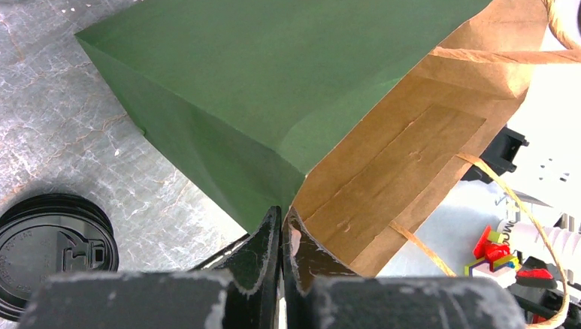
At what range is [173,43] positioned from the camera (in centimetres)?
19.3

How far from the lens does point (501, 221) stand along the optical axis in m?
0.844

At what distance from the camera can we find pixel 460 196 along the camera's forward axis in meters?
0.710

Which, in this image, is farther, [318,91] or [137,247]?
[137,247]

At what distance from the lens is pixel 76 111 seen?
0.975 ft

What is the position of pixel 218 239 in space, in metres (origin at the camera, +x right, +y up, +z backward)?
(-0.090, -0.094, -0.399)

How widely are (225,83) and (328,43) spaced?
4.8 cm

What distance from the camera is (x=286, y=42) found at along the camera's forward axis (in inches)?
5.93

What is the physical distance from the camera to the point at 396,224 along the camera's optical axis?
20.2 cm

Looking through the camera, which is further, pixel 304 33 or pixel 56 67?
pixel 56 67

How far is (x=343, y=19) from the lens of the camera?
152 millimetres

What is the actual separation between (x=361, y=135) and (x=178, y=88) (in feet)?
0.490

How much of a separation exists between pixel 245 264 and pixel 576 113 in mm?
839

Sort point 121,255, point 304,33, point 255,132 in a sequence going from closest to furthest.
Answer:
point 255,132 < point 304,33 < point 121,255

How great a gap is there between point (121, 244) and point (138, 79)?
0.218m

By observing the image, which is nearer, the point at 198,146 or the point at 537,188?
the point at 198,146

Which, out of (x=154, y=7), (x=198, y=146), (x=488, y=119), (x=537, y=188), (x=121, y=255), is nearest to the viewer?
(x=198, y=146)

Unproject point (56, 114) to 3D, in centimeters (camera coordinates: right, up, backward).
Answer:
(-21.2, 4.5, -28.9)

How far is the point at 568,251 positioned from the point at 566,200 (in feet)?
1.188

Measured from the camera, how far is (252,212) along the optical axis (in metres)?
0.169

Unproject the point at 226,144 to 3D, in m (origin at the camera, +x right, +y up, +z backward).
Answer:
(-0.027, 0.008, -0.139)

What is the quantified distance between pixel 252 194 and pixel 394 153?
0.416ft

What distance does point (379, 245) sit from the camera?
0.642 feet
